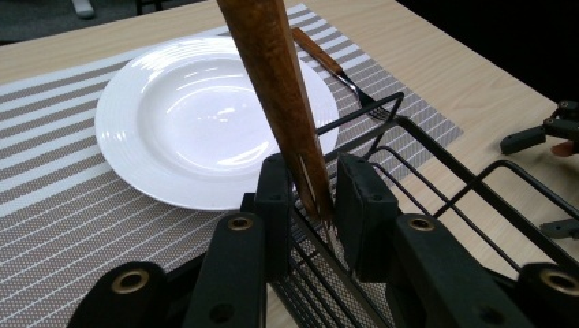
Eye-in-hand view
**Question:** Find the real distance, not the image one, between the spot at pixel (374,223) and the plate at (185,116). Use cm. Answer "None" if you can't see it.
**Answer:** 25.0 cm

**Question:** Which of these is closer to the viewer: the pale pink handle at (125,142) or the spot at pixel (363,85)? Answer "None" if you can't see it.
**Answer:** None

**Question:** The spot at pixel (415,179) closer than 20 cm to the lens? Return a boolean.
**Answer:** False

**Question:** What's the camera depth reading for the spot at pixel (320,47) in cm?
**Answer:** 37.6 cm

